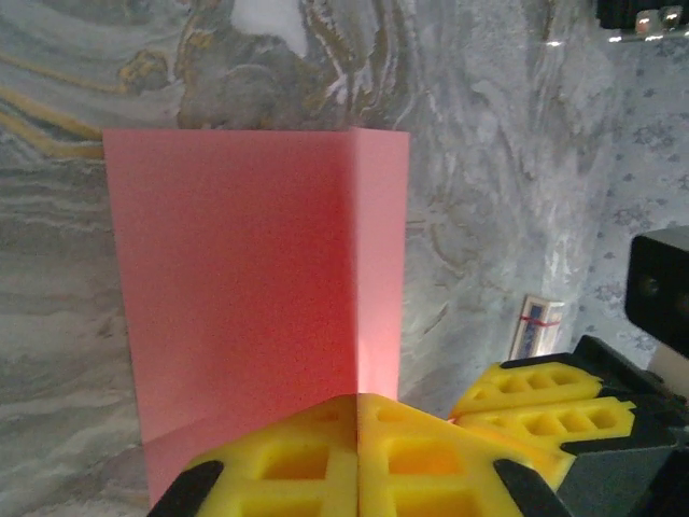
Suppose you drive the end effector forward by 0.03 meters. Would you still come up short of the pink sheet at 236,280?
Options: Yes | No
No
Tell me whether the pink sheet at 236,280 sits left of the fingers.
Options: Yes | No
Yes
